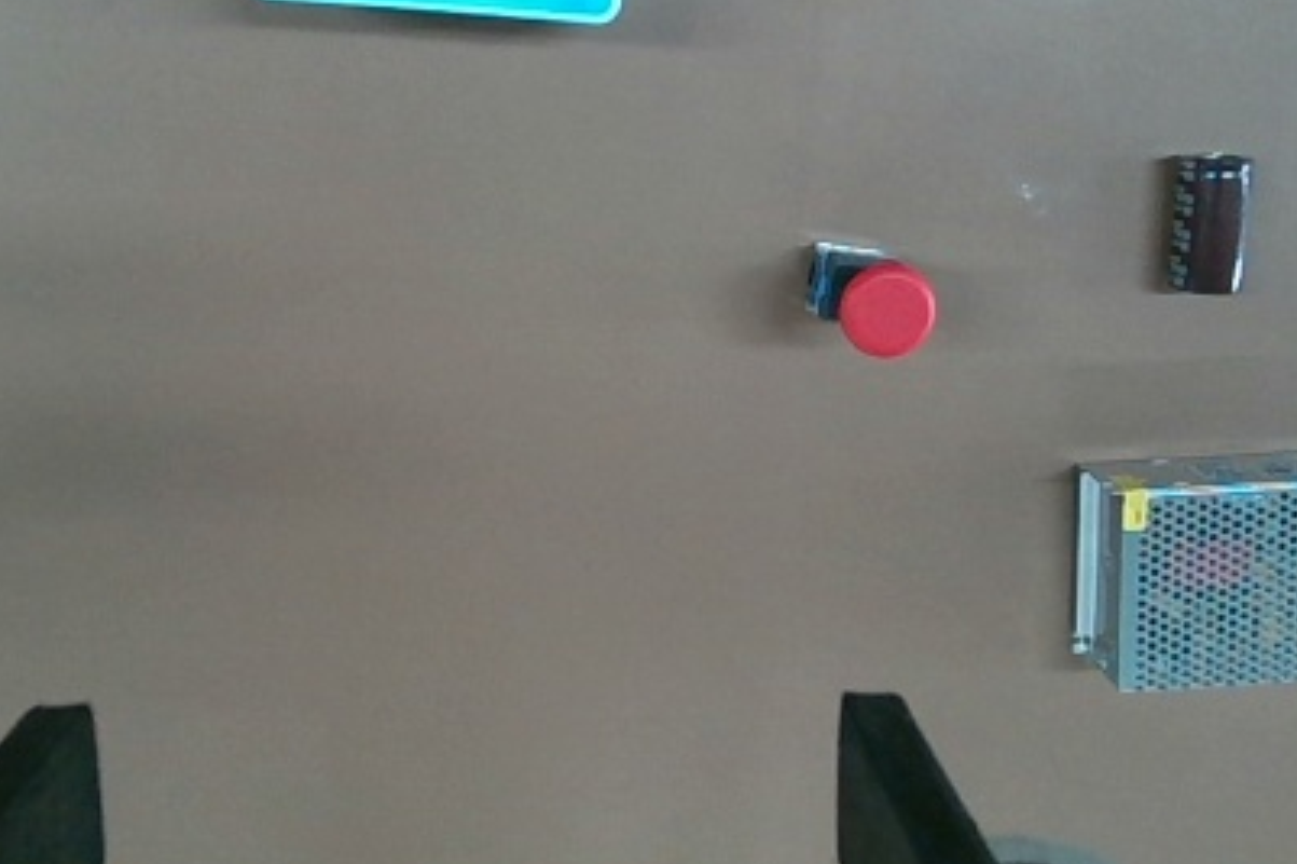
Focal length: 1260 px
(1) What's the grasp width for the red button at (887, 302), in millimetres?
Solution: About 39 mm.
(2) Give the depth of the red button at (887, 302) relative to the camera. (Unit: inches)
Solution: Somewhere near 19.8 in.
